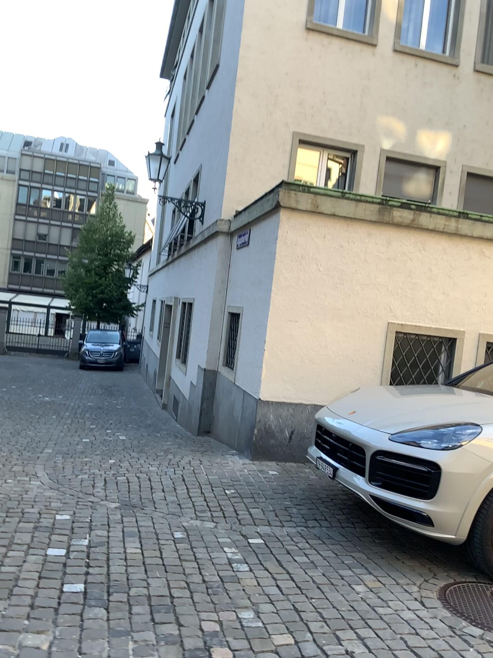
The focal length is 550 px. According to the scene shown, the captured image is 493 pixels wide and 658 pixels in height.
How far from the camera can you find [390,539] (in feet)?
13.6

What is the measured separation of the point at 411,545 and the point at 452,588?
2.22 ft

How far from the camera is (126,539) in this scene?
12.1 feet

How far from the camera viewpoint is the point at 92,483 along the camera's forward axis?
194 inches

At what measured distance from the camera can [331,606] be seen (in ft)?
9.86

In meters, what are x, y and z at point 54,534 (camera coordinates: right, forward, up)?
(-1.28, 3.66, -1.42)

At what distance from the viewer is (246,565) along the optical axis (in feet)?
11.4

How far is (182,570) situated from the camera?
3.31m

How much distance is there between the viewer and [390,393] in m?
4.64

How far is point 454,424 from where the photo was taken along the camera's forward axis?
3.82 m

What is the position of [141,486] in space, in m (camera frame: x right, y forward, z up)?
(-0.95, 4.98, -1.49)

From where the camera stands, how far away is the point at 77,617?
264 cm

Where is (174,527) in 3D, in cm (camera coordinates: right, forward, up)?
(-52, 403, -151)

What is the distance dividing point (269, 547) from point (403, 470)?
1069 mm
